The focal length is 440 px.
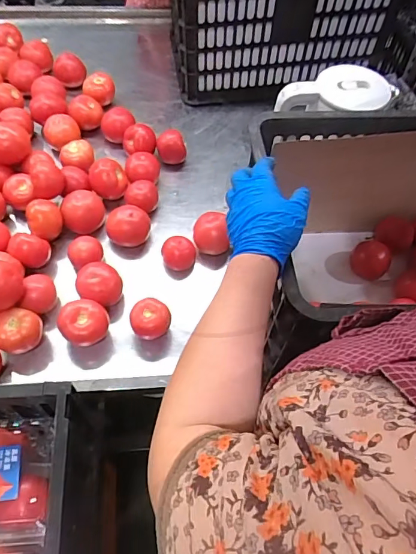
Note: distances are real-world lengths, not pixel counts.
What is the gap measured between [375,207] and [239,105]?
45.1 cm

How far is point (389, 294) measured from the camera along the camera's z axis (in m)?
0.742

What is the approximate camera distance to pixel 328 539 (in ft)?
0.529

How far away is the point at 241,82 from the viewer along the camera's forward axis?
3.352 ft

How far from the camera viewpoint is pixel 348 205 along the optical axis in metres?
0.753

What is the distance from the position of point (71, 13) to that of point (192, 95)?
44.3 cm

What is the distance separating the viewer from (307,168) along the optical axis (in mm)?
662

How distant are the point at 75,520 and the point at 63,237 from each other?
606mm

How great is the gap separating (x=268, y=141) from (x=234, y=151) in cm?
33.9

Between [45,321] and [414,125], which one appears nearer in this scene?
[414,125]

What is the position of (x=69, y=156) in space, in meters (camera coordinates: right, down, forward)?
(-0.279, -0.240, 0.878)

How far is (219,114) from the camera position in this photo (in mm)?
1035

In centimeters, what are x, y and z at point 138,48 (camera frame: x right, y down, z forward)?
(-18.5, -60.4, 118.1)

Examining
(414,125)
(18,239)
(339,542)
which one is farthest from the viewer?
(18,239)

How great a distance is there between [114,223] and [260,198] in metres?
0.381

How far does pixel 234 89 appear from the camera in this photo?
3.376 ft

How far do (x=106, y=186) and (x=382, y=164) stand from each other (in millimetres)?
490

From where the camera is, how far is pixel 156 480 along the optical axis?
1.027 ft

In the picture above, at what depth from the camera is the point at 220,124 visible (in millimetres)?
1023

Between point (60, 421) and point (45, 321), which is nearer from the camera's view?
point (60, 421)

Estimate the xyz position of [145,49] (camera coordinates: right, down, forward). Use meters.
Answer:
(-0.163, -0.592, 1.162)

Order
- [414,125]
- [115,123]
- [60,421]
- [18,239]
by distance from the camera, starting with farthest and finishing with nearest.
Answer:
[115,123]
[18,239]
[414,125]
[60,421]

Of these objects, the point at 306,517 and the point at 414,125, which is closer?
the point at 306,517
